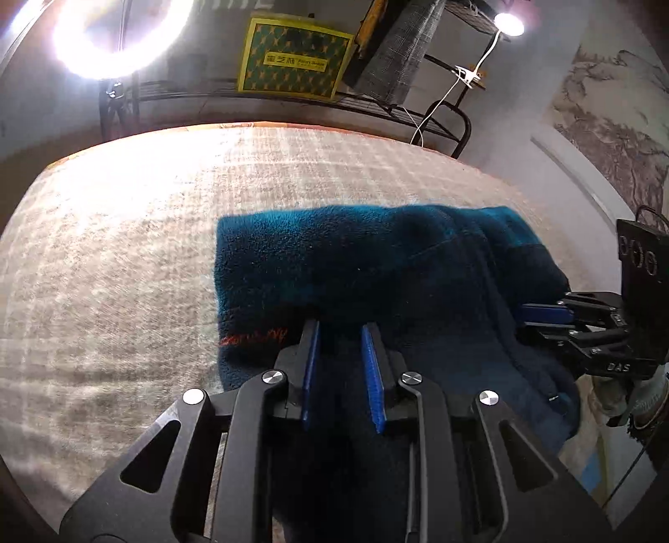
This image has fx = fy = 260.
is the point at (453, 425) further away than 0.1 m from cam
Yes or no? No
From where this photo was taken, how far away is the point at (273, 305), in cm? About 12.6 cm
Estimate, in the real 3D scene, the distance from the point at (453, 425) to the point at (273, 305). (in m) About 0.097 m
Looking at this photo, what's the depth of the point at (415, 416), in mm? About 66 mm
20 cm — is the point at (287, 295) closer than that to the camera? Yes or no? Yes
